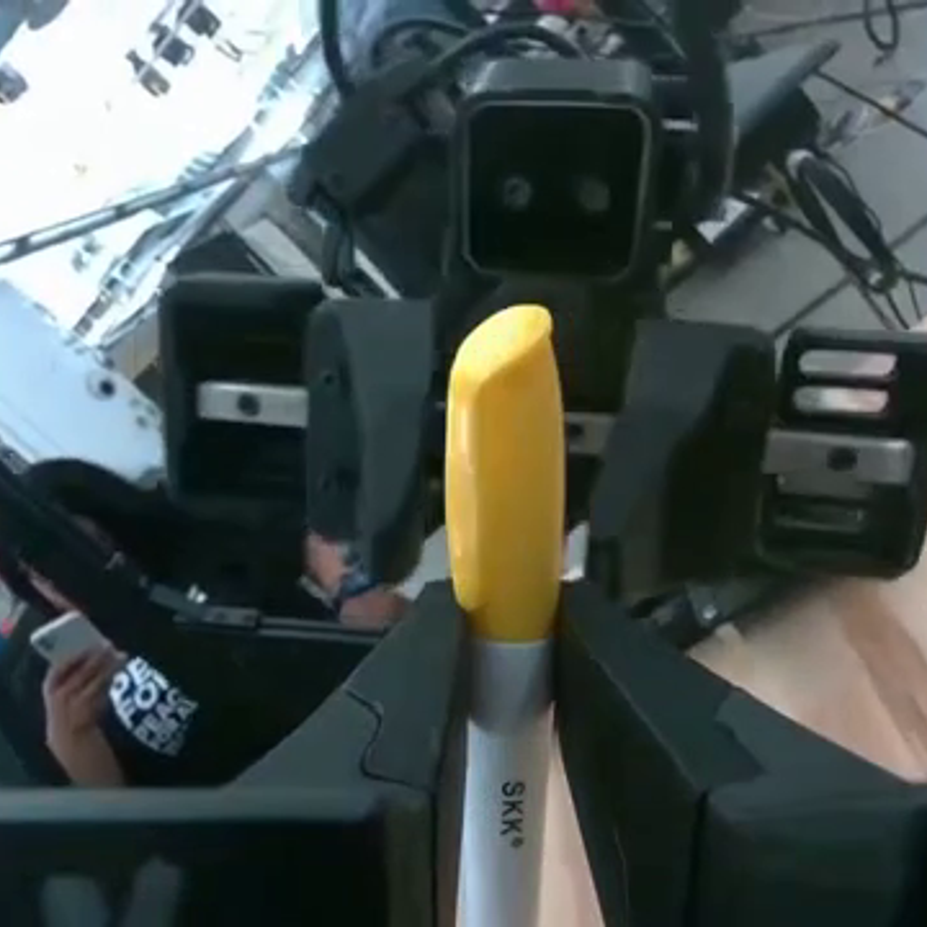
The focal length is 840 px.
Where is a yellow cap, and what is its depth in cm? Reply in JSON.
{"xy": [503, 477], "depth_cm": 9.2}
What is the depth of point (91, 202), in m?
4.194
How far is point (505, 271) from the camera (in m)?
0.213
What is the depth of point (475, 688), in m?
0.098
